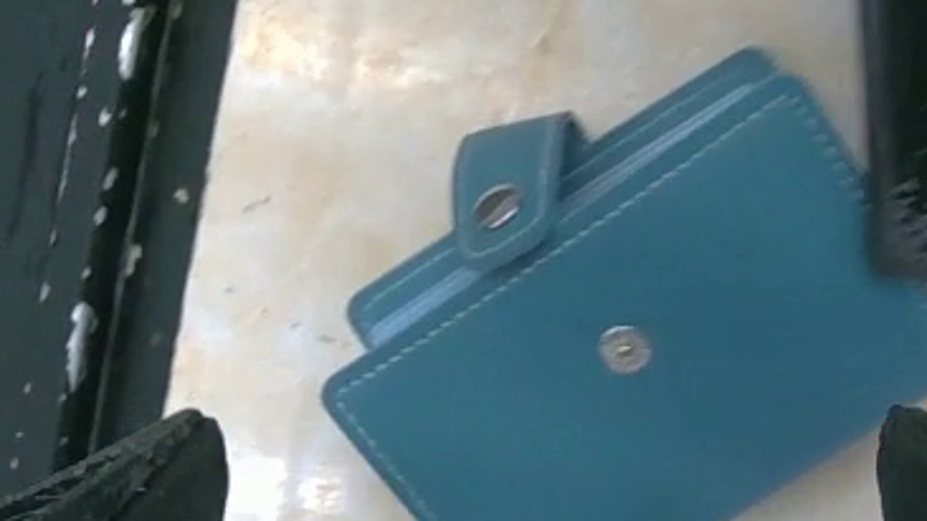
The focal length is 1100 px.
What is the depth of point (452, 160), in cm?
23.2
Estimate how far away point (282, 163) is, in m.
0.230
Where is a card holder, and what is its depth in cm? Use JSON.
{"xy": [644, 342], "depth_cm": 20.1}
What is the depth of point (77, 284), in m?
0.228
